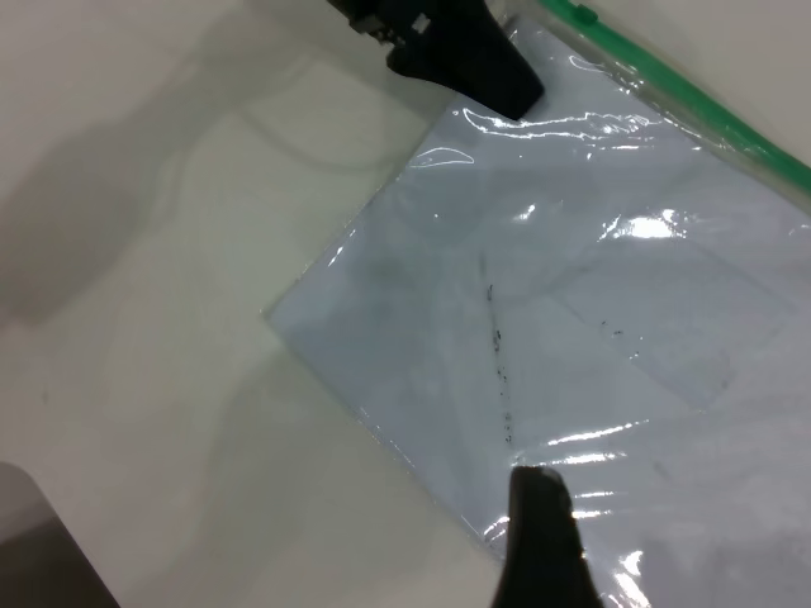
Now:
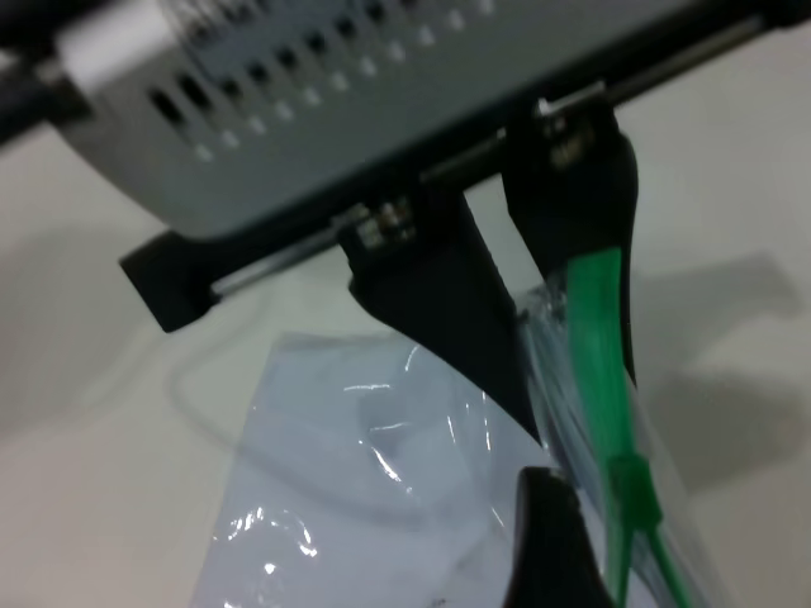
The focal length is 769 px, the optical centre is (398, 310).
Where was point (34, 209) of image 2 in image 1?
[55, 159]
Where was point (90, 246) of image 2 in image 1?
[115, 167]
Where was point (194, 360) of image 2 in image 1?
[232, 208]
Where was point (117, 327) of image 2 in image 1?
[164, 210]
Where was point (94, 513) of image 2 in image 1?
[207, 319]
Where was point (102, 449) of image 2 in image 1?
[193, 283]
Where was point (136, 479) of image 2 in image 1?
[226, 289]
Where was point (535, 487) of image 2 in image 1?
on the gripper
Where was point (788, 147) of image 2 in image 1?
out of view
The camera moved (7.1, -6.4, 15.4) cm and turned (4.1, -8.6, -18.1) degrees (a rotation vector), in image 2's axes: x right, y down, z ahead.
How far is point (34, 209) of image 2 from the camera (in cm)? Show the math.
In image 1: (55, 159)
Lens distortion: small
With the camera's turn undone = (55, 159) rotated by (-4.1, 8.6, 18.1) degrees = (238, 145)
Disparity in x = 238 - 34 = 204 px
Pixels from centre = 238 - 398 = -160 px
Depth = (focal length * move right - pixels from centre * move ahead) / disparity = (769 * 7.1 - (-160) * 15.4) / 204 = (5459.9 - (-2464)) / 204 = 7923.9 / 204 = 38.8 cm
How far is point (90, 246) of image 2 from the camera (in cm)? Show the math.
In image 1: (115, 167)
Lens distortion: small
With the camera's turn undone = (115, 167) rotated by (-4.1, 8.6, 18.1) degrees = (287, 168)
Disparity in x = 287 - 90 = 197 px
Pixels from centre = 287 - 398 = -111 px
Depth = (focal length * move right - pixels from centre * move ahead) / disparity = (769 * 7.1 - (-111) * 15.4) / 197 = (5459.9 - (-1709.4)) / 197 = 7169.3 / 197 = 36.4 cm
